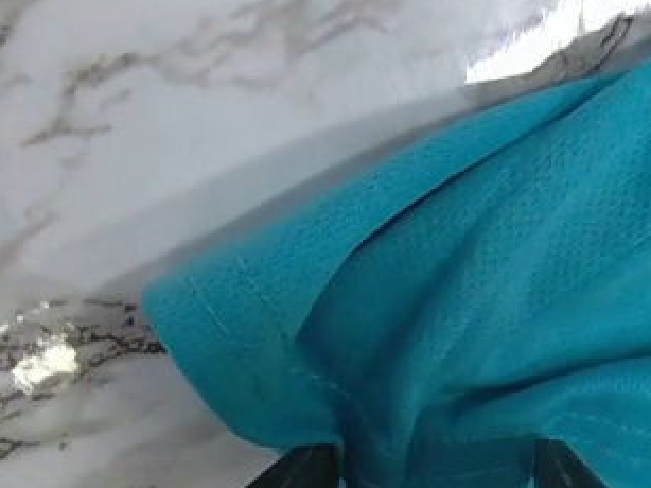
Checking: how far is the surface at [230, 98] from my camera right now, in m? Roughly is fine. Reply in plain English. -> The depth of the surface at [230, 98] is 0.13 meters.
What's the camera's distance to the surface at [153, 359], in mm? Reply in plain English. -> The surface at [153, 359] has a depth from the camera of 141 millimeters.
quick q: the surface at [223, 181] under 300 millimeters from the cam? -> yep
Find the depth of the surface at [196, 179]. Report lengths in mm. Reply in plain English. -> From the lens, the surface at [196, 179] is about 132 millimeters away.
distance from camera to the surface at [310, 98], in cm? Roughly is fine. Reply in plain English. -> The surface at [310, 98] lies at roughly 13 centimeters from the camera.
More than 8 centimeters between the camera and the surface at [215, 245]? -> yep
